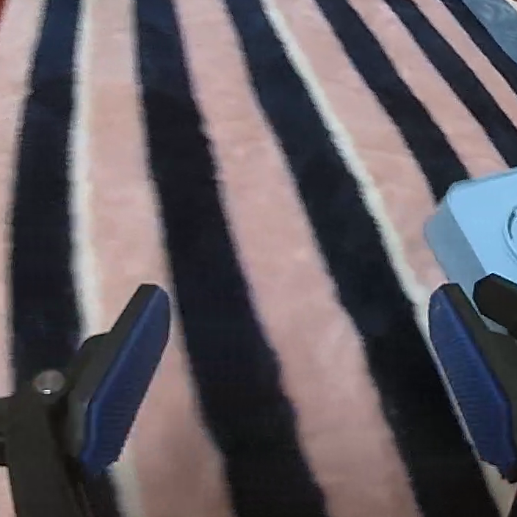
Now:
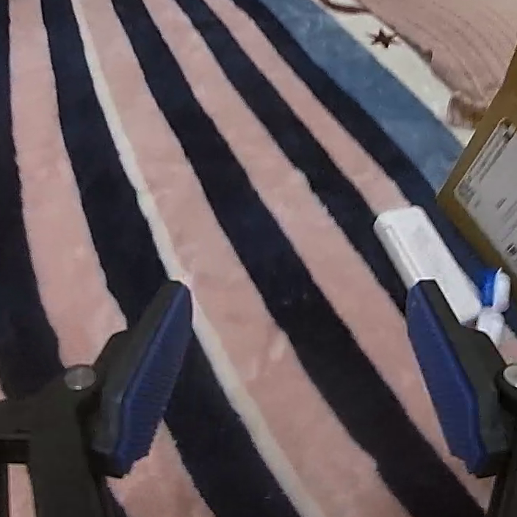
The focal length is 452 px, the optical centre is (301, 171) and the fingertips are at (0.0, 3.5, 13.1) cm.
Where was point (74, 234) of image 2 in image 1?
[290, 231]
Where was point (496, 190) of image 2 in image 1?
out of view
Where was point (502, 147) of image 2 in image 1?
out of view
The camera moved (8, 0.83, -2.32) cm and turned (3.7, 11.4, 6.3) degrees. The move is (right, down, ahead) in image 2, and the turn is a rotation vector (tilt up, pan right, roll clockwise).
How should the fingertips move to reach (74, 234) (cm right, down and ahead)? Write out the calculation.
Match in image 1: (290, 231)
Lens distortion: too large to triangulate
Depth by eye ≈ 21.6 cm
Right of the camera ≈ -12.0 cm
Down from the camera ≈ 3.3 cm
Offset = (right, down, depth) - fingertips = (-12.0, 3.3, 21.6) - (0.0, 3.5, 13.1) = (-12.0, -0.2, 8.5) cm
Between the fingers? no
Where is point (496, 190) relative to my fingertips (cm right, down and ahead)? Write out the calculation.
Match in image 1: out of view, so can't triangulate
Depth by eye ≈ 26.3 cm
Right of the camera ≈ 12.2 cm
Down from the camera ≈ 1.2 cm
Offset = (right, down, depth) - fingertips = (12.2, 1.2, 26.3) - (0.0, 3.5, 13.1) = (12.2, -2.3, 13.2) cm
Between the fingers? no
